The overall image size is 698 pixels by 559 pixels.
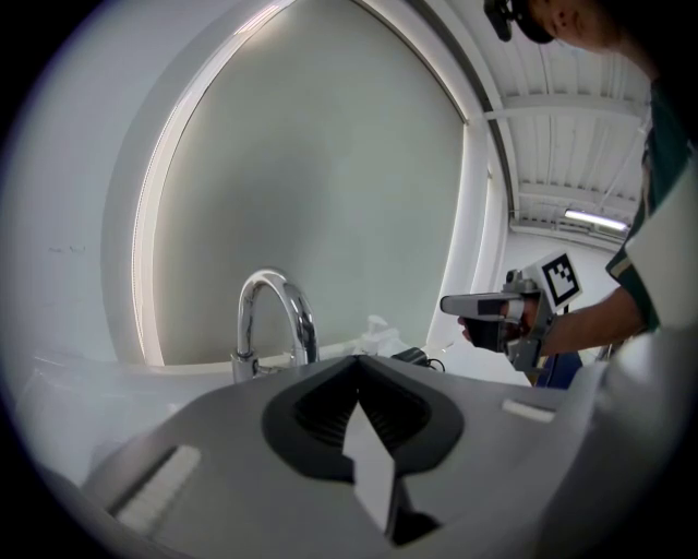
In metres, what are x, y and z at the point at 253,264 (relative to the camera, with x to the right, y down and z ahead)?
(-0.246, -0.035, 0.383)

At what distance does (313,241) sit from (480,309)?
0.434m

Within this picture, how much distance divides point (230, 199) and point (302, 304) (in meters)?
0.356

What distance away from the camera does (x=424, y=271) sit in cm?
95.4

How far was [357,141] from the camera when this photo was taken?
0.480 m

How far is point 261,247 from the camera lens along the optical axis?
386 mm

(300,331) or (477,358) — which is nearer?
(300,331)

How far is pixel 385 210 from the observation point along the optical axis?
2.082 ft

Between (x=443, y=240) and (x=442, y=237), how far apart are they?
0.031 m

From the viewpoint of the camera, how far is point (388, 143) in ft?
1.857

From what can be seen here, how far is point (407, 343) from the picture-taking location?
1.030 metres

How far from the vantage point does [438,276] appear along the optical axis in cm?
112.3

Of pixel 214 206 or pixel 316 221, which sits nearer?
pixel 214 206

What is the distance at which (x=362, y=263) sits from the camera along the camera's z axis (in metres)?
0.618

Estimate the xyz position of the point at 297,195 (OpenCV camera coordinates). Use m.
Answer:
(-0.146, -0.228, 0.414)

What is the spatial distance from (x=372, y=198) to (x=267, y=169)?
374 millimetres

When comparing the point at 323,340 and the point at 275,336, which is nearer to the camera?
the point at 275,336

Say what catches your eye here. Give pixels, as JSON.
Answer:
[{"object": "hair dryer", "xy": [413, 356]}]
